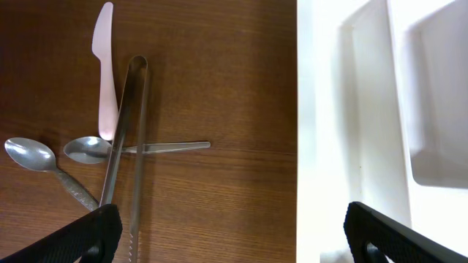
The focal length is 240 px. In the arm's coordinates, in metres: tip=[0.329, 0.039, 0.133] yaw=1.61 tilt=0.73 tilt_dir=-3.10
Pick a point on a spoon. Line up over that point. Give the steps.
Spoon: at (31, 154)
Where the gripper would land: (234, 205)
Error right in the picture ≈ -0.194 m
Error up in the picture ≈ 0.047 m
Picture right, in the arm's axes = (cos(yaw), sin(yaw)) = (cos(1.61), sin(1.61)) = (-0.039, 0.999)
Picture up, in the arm's axes = (-sin(yaw), cos(yaw)) = (-0.999, -0.039)
Move = error right × picture right + error up × picture up = -0.194 × (-0.039, 0.999) + 0.047 × (-0.999, -0.039) = (-0.039, -0.196) m
Target = tip + move = (0.329, 0.039) + (-0.039, -0.196) = (0.290, -0.157) m
Length of the move = √((-0.039)² + (-0.196)²) = 0.200 m
Lined up before moving (within 0.02 m)? 0.200 ≥ 0.02, so no
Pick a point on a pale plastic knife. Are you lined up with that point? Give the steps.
Pale plastic knife: at (101, 36)
Where the gripper would land: (234, 205)
Error right in the picture ≈ -0.158 m
Error up in the picture ≈ 0.189 m
Picture right, in the arm's axes = (cos(yaw), sin(yaw)) = (cos(1.61), sin(1.61)) = (-0.039, 0.999)
Picture up, in the arm's axes = (-sin(yaw), cos(yaw)) = (-0.999, -0.039)
Move = error right × picture right + error up × picture up = -0.158 × (-0.039, 0.999) + 0.189 × (-0.999, -0.039) = (-0.183, -0.165) m
Target = tip + move = (0.329, 0.039) + (-0.183, -0.165) = (0.146, -0.126) m
Length of the move = √((-0.183)² + (-0.165)²) = 0.246 m
Lined up (within 0.02 m)? 0.246 ≥ 0.02, so no
